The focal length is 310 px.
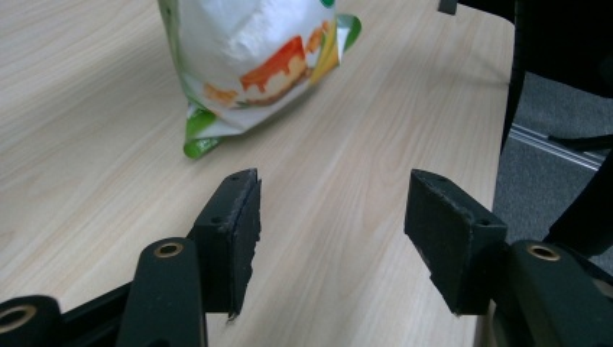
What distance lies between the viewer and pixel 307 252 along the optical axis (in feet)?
0.57

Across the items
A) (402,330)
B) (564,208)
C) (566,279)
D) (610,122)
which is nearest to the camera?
(566,279)

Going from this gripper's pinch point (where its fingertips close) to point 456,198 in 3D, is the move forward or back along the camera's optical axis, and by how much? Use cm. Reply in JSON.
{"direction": "back", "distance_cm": 3.1}

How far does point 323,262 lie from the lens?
6.76 inches

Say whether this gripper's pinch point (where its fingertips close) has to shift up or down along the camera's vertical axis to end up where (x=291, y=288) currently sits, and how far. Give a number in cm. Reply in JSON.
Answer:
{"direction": "down", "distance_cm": 5.3}

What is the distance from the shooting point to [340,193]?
201mm

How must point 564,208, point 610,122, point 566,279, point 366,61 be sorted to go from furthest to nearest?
point 610,122 → point 564,208 → point 366,61 → point 566,279

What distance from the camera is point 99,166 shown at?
7.62 inches

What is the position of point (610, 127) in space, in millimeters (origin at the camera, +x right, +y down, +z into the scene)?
(1260, -185, 1282)

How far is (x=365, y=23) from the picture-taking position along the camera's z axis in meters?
0.33

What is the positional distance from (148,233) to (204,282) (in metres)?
0.12

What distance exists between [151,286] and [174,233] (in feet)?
0.41

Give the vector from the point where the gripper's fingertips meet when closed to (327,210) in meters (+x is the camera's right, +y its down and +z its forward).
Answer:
(0.003, 0.016, 0.080)

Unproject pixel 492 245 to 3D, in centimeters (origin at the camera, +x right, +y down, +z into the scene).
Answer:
(4.2, 1.6, 7.0)

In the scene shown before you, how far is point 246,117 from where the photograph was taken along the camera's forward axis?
186 millimetres

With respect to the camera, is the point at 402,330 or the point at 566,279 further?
the point at 402,330

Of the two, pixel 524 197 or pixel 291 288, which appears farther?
pixel 524 197

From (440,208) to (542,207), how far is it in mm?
1185

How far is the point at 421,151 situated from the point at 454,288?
0.551 feet

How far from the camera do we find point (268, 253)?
0.17 meters

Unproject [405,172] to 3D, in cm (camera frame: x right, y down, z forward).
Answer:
(7.0, 0.0, 21.7)

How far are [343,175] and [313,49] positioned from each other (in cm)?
8.1

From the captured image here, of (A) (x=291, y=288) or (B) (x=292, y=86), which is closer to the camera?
(A) (x=291, y=288)

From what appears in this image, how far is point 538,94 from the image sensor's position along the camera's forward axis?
1.37m

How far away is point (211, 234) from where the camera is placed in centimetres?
7.0

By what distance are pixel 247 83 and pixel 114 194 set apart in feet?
0.34

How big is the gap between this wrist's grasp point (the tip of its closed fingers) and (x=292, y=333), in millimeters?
81
